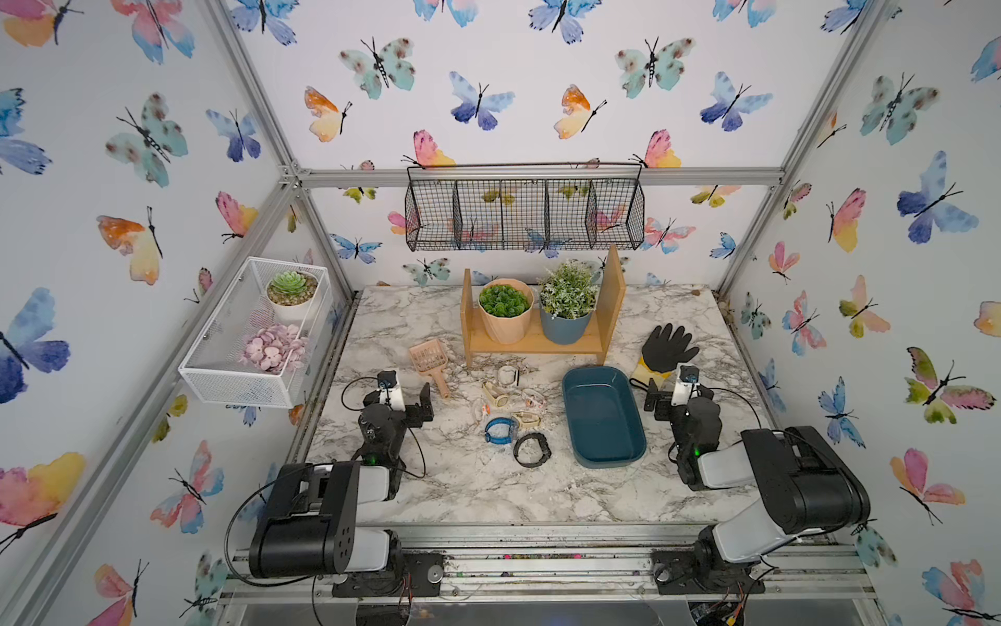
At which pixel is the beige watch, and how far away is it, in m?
(502, 400), 0.974 m
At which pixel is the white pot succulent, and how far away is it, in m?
(290, 293), 0.726 m
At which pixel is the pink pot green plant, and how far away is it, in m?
(505, 305), 0.932 m
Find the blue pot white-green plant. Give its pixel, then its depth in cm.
(569, 290), 90.2 cm
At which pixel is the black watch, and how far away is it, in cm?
(546, 455), 87.1 cm
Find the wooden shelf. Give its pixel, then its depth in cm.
(473, 342), 101.2 cm
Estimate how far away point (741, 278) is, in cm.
119.1
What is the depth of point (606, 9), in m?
0.722
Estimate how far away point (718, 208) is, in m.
1.036
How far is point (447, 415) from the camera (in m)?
0.973
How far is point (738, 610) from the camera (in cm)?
72.0
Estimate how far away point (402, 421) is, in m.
0.797
